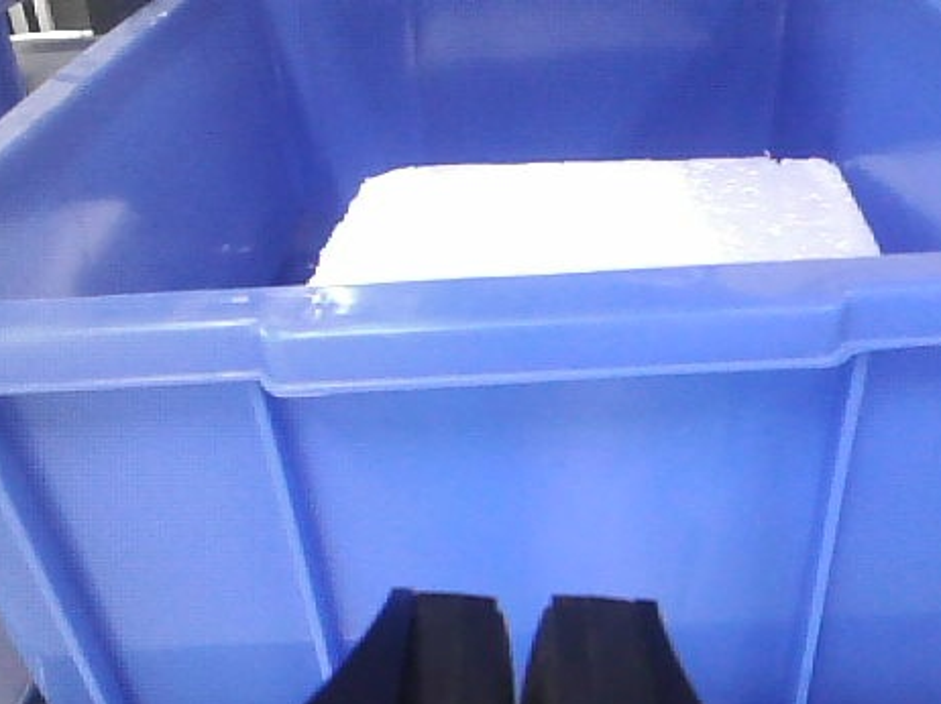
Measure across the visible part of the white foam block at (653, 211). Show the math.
True size ≈ 25.0 cm
Edge pixels: (336, 228), (855, 201)
Size in the image = √((855 - 336)² + (228 - 201)²) = 520 px
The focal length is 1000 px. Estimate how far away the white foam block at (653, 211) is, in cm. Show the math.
Depth = focal length × true size / size in the image = 1000 × 25.0 / 520 = 48.1 cm
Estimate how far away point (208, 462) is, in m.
0.25
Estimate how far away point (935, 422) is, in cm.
24.5
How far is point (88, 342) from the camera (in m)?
0.21
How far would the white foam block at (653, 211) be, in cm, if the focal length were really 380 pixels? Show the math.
Depth = focal length × true size / size in the image = 380 × 25.0 / 520 = 18.3 cm
